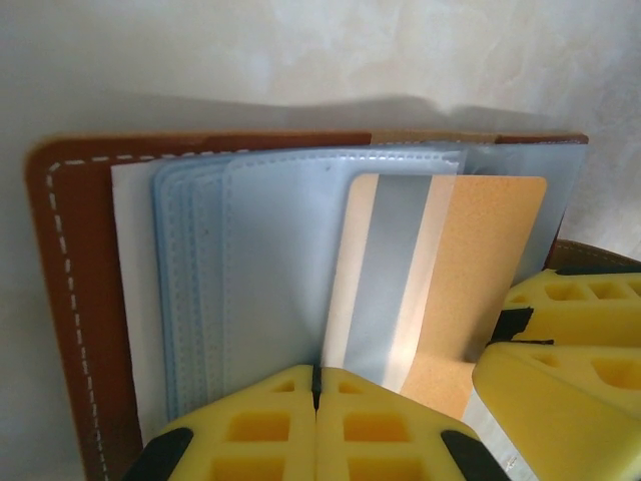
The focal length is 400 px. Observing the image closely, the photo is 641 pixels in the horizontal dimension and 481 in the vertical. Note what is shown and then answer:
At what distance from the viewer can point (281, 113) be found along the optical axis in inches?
2.82

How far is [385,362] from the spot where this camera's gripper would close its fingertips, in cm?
1.9

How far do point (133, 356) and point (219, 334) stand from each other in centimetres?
1.5

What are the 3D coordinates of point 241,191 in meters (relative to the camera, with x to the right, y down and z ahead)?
(-0.012, -0.008, 0.063)

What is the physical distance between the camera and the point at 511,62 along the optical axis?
10.3 cm

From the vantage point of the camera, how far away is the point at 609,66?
13.3 cm

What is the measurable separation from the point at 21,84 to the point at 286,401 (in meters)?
0.064

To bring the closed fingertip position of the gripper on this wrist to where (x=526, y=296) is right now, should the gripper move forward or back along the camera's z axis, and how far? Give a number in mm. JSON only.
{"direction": "forward", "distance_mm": 29}

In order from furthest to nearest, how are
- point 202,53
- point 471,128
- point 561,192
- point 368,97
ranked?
point 561,192
point 471,128
point 368,97
point 202,53

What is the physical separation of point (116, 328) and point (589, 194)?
0.182 metres

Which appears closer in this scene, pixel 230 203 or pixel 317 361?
pixel 230 203

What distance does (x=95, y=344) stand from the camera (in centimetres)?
6.2

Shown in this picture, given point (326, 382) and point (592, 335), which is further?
point (592, 335)

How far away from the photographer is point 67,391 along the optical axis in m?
0.063

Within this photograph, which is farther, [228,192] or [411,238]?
[411,238]

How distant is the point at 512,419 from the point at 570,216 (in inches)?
3.92

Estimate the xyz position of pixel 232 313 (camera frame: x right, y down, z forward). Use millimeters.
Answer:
(-15, 13, 71)

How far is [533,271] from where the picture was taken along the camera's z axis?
136 millimetres

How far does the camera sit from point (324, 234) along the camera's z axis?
77 mm

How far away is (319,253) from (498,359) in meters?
0.060

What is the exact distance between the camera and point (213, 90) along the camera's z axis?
0.063 metres

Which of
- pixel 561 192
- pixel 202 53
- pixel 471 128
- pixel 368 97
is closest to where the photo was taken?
pixel 202 53

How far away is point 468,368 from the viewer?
117 millimetres

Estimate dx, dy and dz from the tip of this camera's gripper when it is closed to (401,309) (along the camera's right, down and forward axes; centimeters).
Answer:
(2.0, -1.9, 0.1)

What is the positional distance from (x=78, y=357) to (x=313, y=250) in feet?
0.142

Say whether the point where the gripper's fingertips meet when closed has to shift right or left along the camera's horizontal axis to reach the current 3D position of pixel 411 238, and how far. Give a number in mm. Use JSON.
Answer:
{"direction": "right", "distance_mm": 20}

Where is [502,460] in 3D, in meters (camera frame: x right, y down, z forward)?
(0.115, 0.132, 0.238)
